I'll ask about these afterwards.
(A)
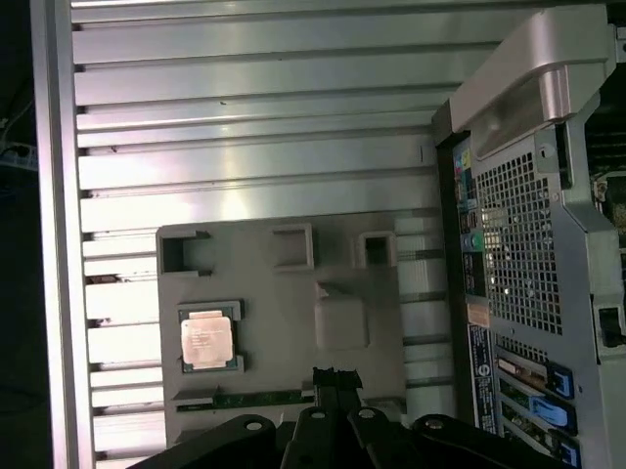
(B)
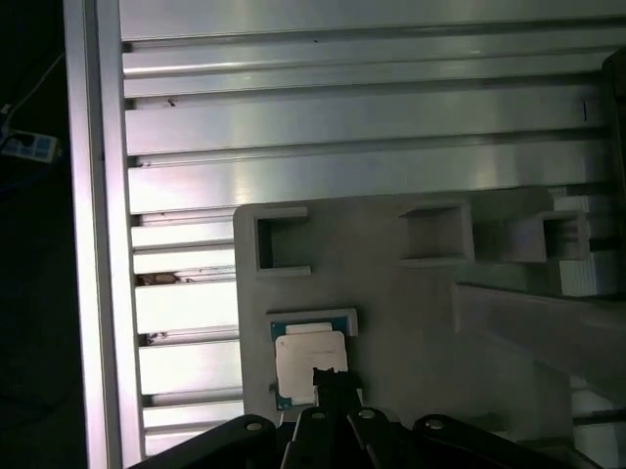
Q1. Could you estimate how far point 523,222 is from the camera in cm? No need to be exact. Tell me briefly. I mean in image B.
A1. I'd estimate 23 cm.

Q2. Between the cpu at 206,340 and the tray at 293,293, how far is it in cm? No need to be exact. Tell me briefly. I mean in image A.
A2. I get 9 cm.

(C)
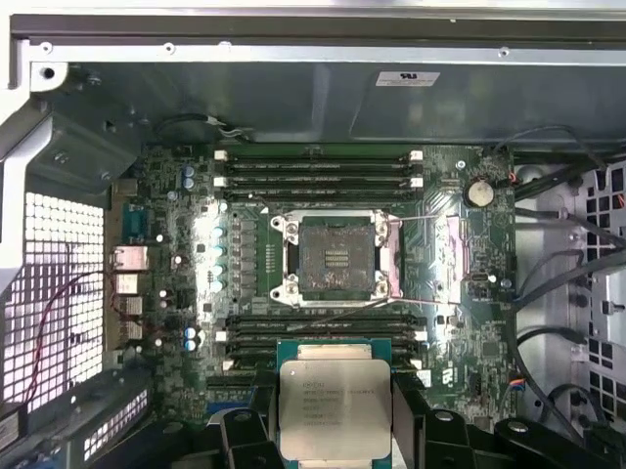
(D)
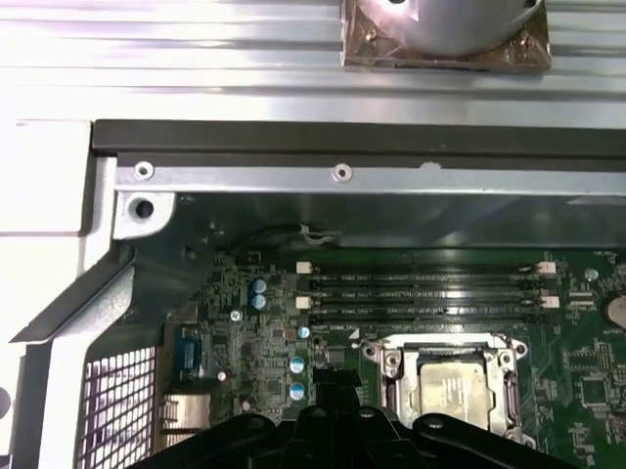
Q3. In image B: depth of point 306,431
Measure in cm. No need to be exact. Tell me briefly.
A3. 10 cm from the camera.

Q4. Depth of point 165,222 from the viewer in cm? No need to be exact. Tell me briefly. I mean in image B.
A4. Around 26 cm.

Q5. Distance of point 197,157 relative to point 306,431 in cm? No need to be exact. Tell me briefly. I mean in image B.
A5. It comes to 21 cm.

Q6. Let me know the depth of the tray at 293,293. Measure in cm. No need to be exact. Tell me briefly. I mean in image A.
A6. Somewhere near 35 cm.

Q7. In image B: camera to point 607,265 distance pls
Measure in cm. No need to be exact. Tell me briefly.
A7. Roughly 27 cm from the viewpoint.

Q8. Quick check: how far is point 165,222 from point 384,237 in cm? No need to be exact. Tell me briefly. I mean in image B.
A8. ~15 cm

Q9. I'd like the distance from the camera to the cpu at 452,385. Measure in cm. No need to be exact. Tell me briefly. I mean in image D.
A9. Close to 23 cm.

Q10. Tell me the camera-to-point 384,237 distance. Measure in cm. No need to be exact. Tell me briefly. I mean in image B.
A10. Its depth is about 26 cm.

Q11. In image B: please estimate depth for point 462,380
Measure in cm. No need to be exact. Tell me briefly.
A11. The depth is 26 cm.

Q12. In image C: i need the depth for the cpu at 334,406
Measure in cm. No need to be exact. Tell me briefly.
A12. It's roughly 14 cm from the lens.

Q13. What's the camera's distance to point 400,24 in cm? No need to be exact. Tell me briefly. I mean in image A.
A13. Approximately 37 cm.

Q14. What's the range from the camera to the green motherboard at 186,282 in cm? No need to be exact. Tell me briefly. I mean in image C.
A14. Somewhere near 30 cm.

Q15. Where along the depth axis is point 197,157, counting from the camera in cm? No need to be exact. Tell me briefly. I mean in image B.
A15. I'd say 26 cm.

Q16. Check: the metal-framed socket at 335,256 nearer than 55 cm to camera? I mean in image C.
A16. Yes.

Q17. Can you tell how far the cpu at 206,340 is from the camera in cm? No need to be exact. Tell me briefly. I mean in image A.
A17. About 33 cm.

